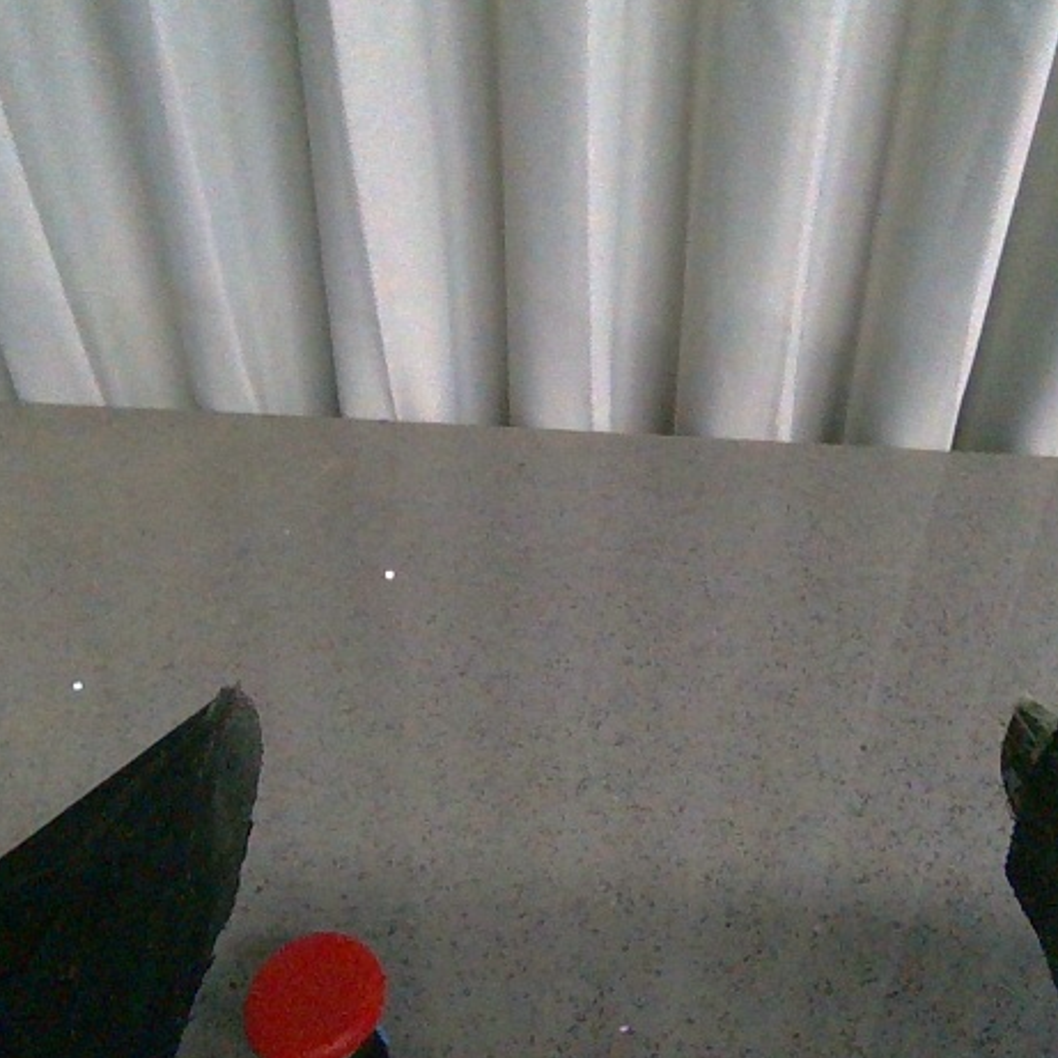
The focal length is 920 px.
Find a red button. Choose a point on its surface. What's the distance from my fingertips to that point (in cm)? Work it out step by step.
Where the fingertips would meet: pixel (621, 725), depth ≈ 10.2 cm
Red button: pixel (315, 1004), depth ≈ 23.9 cm
Ahead = object depth - fingertip depth = 23.9 - 10.2 = 13.7 cm
Right of the fingertips ≈ -6.8 cm
Down from the fingertips ≈ 10.3 cm
Total distance = sqrt(ahead^2 + right^2 + down^2) = sqrt(13.7^2 + (-6.8)^2 + 10.3^2) = 18.4 cm
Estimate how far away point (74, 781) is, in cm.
40.2
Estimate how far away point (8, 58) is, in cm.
59.1
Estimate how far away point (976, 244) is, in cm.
57.1
